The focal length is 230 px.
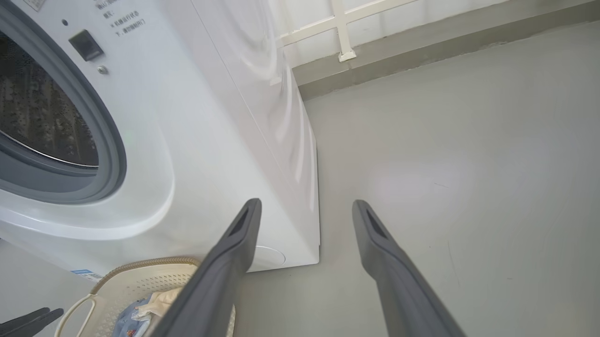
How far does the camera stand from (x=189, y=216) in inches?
12.84

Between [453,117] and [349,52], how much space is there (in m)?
0.466

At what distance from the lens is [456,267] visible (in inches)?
13.78

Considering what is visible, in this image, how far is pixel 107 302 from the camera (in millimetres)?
432

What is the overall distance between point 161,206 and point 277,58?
329mm

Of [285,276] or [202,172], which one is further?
[285,276]

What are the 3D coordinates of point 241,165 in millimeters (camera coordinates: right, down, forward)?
(-66, -1, 258)

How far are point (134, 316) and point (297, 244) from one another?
322 mm

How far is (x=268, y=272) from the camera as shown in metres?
0.463

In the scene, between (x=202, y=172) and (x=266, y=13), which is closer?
(x=202, y=172)

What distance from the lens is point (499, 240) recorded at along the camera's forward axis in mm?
354

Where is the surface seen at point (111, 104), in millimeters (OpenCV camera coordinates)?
(-196, -65, 231)

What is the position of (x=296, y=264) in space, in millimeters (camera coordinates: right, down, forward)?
(-5, 180, 421)

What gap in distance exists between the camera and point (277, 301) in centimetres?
41.4

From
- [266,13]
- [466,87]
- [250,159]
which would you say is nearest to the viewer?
[250,159]

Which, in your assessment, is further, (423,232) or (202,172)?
(423,232)

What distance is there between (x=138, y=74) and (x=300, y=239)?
295 millimetres

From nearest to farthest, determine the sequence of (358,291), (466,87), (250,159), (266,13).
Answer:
1. (250,159)
2. (358,291)
3. (266,13)
4. (466,87)

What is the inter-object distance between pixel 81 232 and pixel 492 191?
0.747 meters

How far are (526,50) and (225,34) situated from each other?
0.969 metres

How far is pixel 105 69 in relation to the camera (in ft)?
0.671

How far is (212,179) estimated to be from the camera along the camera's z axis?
276 mm

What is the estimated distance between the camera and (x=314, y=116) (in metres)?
0.846
